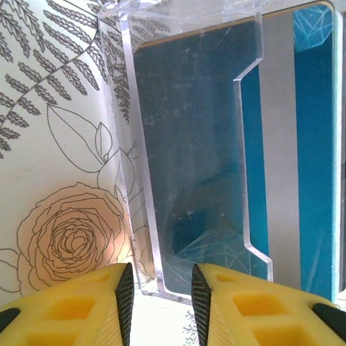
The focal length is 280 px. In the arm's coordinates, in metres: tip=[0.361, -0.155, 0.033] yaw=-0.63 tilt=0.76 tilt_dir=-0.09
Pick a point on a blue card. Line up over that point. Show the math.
Blue card: at (313, 144)
Spot straight below the gripper: (136, 260)
Offset right in the picture ~ 0.018 m
Offset up in the picture ~ 0.043 m
Picture right, in the arm's axes = (cos(yaw), sin(yaw)) = (cos(-0.63), sin(-0.63)) = (0.808, -0.589)
Picture up, in the arm's axes = (-sin(yaw), cos(yaw)) = (0.589, 0.808)
Move = offset right * picture right + offset up * picture up = 0.018 * (0.808, -0.589) + 0.043 * (0.589, 0.808) = (0.040, 0.024) m
New position = tip + move = (0.361, -0.155) + (0.040, 0.024) = (0.401, -0.131) m
Distance to move = sqrt(0.040**2 + 0.024**2) = 0.047 m
Lined up to begin with (within 0.02 m)? 0.047 >= 0.02, so no
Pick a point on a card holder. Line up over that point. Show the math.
Card holder: at (131, 180)
Spot straight below the gripper: (136, 260)
Offset right in the picture ~ -0.002 m
Offset up in the picture ~ 0.031 m
Picture right, in the arm's axes = (cos(yaw), sin(yaw)) = (cos(-0.63), sin(-0.63)) = (0.808, -0.589)
Picture up, in the arm's axes = (-sin(yaw), cos(yaw)) = (0.589, 0.808)
Move = offset right * picture right + offset up * picture up = -0.002 * (0.808, -0.589) + 0.031 * (0.589, 0.808) = (0.017, 0.026) m
New position = tip + move = (0.361, -0.155) + (0.017, 0.026) = (0.378, -0.129) m
Distance to move = sqrt(0.017**2 + 0.026**2) = 0.031 m
Lined up to begin with (within 0.02 m)? 0.031 >= 0.02, so no
